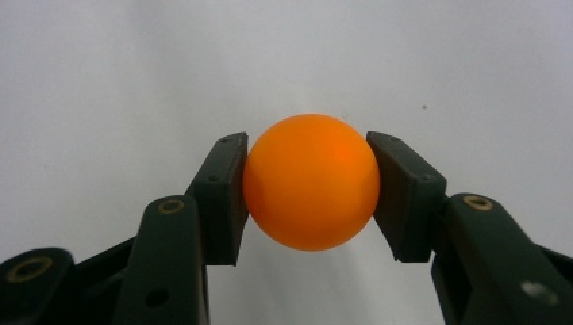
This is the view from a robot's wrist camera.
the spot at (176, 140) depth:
18 cm
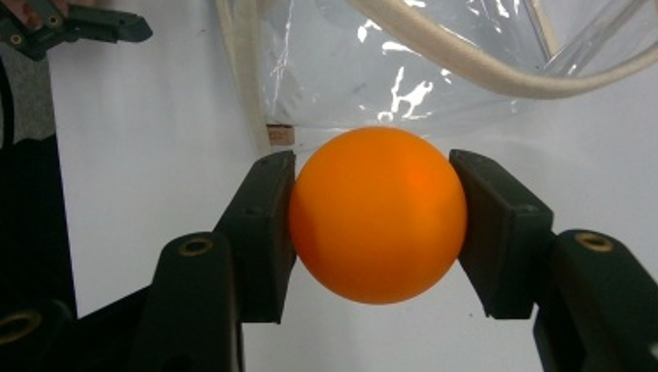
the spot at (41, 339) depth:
6 cm
